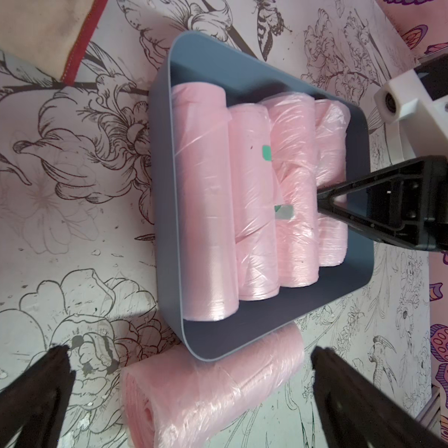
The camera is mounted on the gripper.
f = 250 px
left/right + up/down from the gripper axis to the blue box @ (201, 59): 0.5 centimetres to the right, 10.1 centimetres up
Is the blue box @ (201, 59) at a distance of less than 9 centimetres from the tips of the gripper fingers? No
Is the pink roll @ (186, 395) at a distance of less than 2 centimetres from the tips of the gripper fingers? No
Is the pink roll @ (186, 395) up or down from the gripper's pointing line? Down
